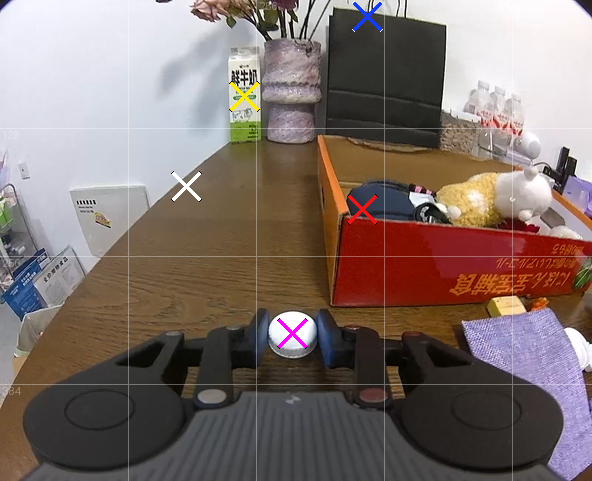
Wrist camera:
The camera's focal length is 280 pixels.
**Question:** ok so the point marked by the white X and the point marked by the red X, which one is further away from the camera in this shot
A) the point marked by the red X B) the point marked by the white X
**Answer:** B)

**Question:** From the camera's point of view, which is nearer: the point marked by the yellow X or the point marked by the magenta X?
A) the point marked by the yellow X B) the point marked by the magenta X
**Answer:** B)

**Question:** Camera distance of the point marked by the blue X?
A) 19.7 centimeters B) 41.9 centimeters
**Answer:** B)

